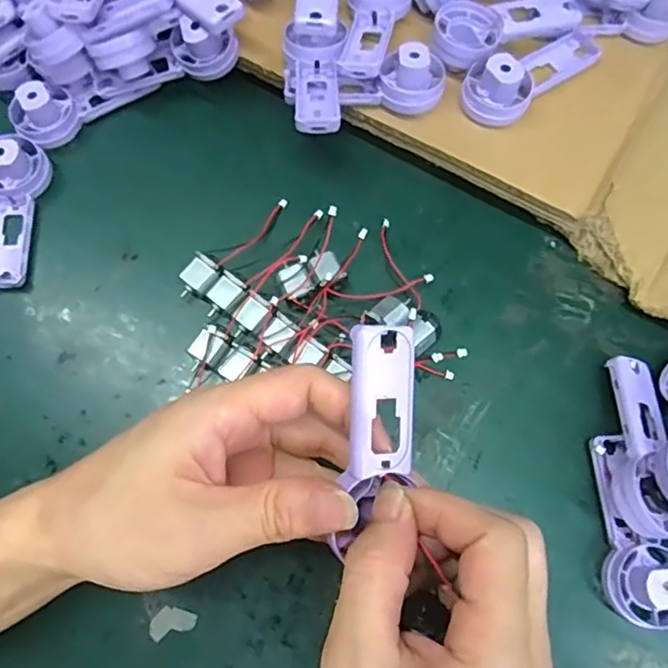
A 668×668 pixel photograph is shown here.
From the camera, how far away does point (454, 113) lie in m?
0.34

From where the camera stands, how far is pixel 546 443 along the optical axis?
0.32 m

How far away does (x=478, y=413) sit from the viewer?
325mm

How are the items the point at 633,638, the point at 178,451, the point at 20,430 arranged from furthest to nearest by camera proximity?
the point at 20,430 → the point at 633,638 → the point at 178,451

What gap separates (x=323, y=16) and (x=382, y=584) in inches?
11.56

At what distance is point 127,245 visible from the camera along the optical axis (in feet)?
1.14

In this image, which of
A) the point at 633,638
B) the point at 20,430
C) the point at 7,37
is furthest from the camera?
the point at 7,37

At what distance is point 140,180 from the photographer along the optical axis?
1.185ft

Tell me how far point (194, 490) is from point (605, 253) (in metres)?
0.27

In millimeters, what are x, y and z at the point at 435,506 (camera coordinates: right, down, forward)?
(36, 61, 204)

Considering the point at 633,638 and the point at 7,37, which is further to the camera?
the point at 7,37

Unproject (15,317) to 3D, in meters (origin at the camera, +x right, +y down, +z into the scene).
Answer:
(-0.185, -0.010, 0.335)

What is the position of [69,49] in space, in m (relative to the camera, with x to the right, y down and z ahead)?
(-0.154, -0.165, 0.336)

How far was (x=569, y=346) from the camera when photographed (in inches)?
13.20

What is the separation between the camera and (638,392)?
311 mm

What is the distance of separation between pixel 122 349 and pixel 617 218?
30.3 cm

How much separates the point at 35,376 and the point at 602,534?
0.32 meters

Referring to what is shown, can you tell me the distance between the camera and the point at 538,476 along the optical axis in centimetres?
31.4

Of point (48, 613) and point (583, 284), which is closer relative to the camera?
point (48, 613)

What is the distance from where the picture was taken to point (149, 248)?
1.144 ft

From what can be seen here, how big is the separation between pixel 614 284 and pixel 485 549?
221mm

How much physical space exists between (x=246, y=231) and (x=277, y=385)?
0.512 ft
